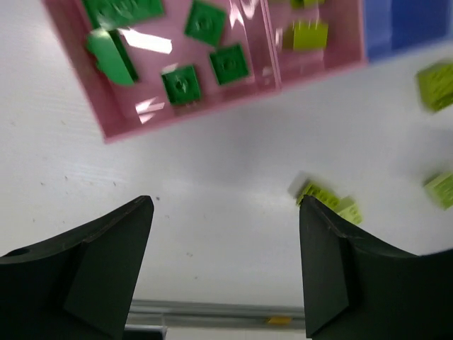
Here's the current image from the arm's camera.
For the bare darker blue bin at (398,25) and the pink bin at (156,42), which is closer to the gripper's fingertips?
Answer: pink bin
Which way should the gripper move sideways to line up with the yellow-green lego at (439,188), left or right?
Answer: right
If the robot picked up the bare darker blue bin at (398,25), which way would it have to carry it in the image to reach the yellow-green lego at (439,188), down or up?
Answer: down
